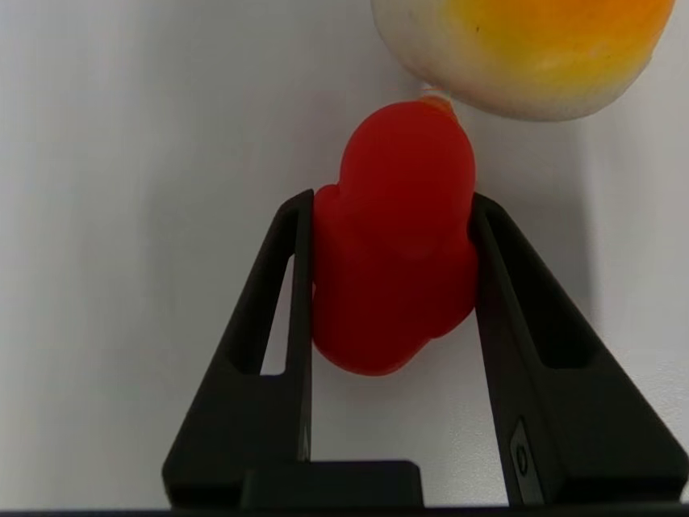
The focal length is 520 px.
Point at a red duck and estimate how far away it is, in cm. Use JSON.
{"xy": [394, 234], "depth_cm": 9.4}
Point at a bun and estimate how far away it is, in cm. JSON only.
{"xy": [528, 20], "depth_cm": 9.5}
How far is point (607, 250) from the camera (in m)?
0.126
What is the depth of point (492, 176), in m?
0.130
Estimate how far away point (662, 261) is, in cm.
12.5
